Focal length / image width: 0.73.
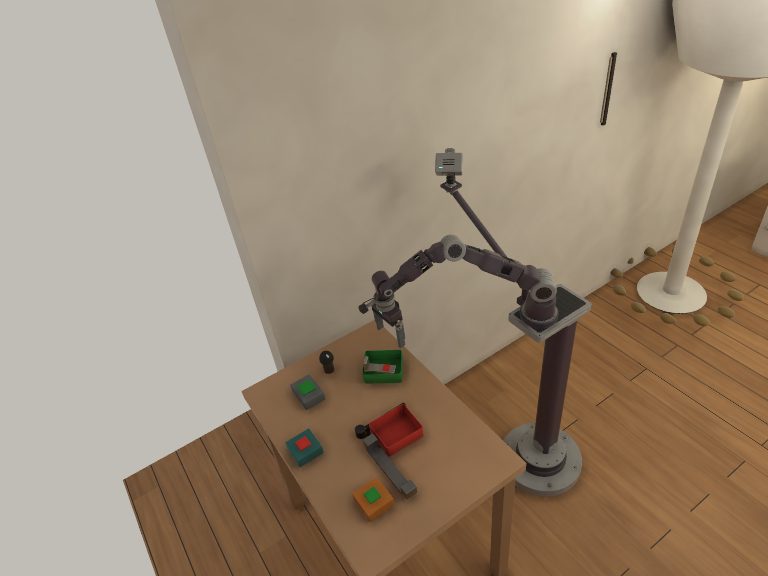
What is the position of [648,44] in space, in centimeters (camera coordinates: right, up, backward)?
(120.3, 110.8, -256.7)

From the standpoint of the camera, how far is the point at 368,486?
5.557 feet

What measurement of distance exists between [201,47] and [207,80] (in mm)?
86

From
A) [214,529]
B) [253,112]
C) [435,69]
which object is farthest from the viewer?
[214,529]

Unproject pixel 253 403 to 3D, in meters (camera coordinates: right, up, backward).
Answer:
(-0.471, -0.416, -2.035)

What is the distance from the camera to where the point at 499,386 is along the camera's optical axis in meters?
2.97

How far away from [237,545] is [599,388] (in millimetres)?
1893

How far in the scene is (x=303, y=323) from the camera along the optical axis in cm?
220.8

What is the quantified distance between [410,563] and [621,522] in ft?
2.94

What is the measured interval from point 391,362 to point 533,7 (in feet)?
4.63

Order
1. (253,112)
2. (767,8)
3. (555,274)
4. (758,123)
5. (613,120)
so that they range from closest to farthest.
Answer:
(253,112), (767,8), (613,120), (555,274), (758,123)

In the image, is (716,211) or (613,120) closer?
(613,120)

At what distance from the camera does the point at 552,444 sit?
247.9 centimetres

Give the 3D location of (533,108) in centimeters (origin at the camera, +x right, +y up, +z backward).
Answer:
(62.1, 74.6, -234.5)

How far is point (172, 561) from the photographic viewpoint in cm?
242.1

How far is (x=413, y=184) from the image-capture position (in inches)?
85.60

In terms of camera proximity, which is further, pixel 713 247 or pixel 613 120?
pixel 713 247

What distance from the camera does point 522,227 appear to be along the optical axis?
8.899 feet

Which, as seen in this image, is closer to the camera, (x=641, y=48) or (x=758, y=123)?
(x=641, y=48)

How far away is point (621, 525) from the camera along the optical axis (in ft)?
7.69

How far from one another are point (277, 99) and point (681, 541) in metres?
2.27

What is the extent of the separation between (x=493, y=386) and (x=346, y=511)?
1470 millimetres

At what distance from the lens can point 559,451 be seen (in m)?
2.51
